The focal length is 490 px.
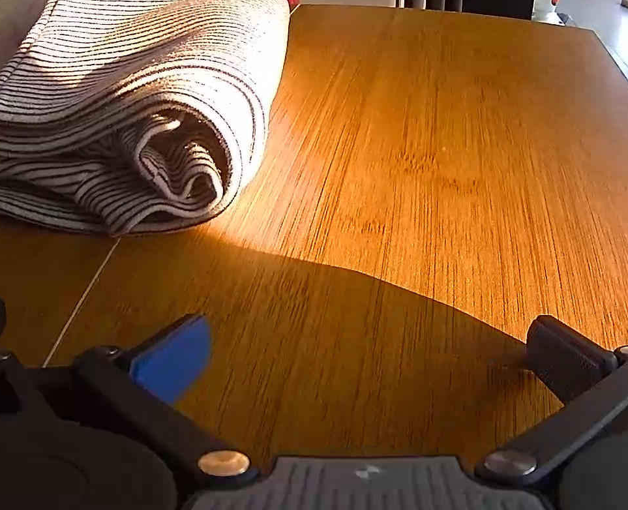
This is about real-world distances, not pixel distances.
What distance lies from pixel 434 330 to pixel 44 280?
6.25 inches

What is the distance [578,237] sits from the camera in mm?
181

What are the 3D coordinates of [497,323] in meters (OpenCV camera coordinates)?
(0.062, 0.024, 0.158)

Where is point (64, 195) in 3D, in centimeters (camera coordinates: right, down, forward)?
(-11.2, -2.4, 19.6)

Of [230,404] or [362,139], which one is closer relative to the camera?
[230,404]

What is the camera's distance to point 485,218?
194 millimetres

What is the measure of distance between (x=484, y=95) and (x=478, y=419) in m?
0.203

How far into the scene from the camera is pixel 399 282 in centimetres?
17.5

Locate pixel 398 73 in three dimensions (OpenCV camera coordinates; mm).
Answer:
(52, -115, 290)

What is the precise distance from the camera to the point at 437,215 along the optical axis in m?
0.197

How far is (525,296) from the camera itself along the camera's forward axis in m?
0.164

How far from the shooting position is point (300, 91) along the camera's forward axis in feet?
0.915

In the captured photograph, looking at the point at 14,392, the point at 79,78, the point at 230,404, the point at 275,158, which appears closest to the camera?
the point at 14,392

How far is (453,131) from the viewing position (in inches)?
9.47

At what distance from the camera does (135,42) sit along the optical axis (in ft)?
0.683

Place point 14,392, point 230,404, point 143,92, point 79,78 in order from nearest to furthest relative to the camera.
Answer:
point 14,392 < point 230,404 < point 143,92 < point 79,78

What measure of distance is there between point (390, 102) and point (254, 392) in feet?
0.605

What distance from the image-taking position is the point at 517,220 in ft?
0.627

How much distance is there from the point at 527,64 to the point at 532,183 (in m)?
0.140

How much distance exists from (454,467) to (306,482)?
1.9 centimetres

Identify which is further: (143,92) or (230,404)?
(143,92)

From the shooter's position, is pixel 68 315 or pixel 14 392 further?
pixel 68 315

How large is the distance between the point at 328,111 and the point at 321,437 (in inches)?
7.10
